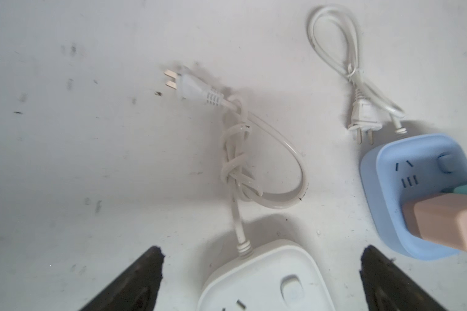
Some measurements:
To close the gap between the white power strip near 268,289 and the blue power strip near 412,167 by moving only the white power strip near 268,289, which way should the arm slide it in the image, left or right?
Right
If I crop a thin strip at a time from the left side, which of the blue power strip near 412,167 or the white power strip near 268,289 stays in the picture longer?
The blue power strip
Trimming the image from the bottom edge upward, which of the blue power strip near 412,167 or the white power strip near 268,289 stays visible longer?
The blue power strip
